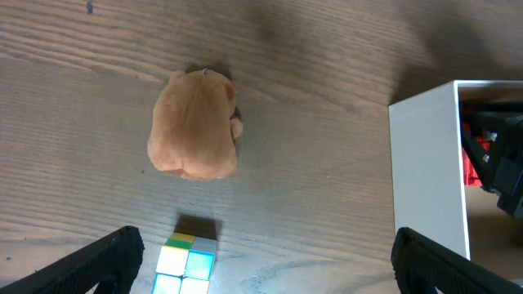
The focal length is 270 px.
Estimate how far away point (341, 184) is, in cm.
32.5
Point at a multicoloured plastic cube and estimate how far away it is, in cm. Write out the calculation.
Position in the image: (185, 260)
Edges: (158, 262), (211, 271)
Size in the image = √((211 − 158)² + (271 − 262)²) = 54 px
True size ≈ 5.1 cm
Depth = focal length × true size ÷ size in the image = 270 × 5.1 ÷ 54 = 25.5 cm
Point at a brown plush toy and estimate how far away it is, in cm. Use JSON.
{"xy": [191, 149], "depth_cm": 22.8}
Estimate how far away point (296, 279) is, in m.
0.311
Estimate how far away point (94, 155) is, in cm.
29.2
